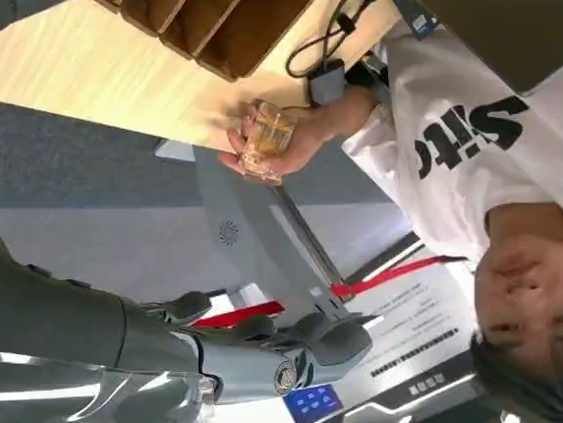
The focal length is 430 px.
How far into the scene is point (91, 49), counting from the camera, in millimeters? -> 371
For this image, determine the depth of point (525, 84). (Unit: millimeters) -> 296
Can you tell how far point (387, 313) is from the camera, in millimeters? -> 7905
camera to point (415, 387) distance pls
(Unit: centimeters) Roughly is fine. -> 778
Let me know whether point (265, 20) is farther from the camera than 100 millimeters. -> yes
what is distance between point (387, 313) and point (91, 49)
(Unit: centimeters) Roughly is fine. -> 808
